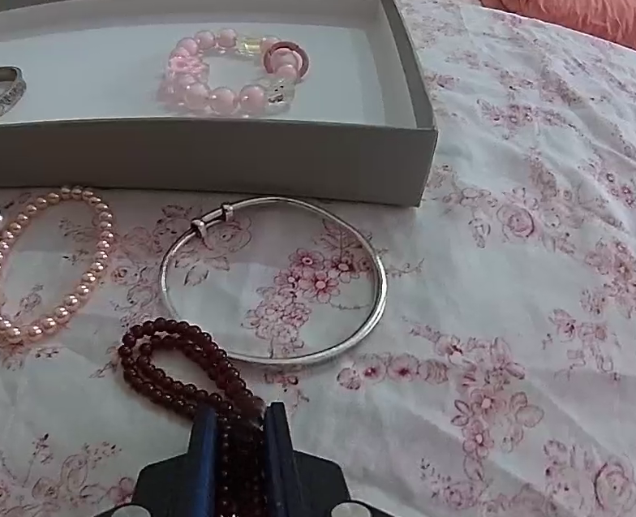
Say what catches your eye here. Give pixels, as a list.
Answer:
- dark red bead bracelet (177,361)

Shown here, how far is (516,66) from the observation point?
0.30 m

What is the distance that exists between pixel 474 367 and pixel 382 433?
0.121 ft

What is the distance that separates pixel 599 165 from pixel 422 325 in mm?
156

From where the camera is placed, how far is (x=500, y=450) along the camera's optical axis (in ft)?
0.41

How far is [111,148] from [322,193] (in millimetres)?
79

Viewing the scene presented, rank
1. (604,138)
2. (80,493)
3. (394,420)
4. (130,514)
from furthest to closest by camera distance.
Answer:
(604,138)
(394,420)
(80,493)
(130,514)

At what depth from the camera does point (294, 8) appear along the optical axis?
31.4 cm

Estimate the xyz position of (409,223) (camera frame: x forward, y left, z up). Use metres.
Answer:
(0.184, -0.034, 0.013)

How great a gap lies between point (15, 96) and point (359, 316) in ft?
0.74

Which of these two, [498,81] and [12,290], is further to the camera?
[498,81]

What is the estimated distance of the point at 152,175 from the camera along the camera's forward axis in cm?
18.0

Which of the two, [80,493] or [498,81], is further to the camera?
[498,81]

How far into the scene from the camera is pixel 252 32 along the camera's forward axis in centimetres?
29.6

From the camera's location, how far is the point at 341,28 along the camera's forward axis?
1.007 feet

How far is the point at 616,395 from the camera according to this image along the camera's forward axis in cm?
13.9

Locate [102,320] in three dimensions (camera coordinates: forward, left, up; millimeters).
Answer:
(145, 67, -19)

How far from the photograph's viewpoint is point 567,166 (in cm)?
22.3
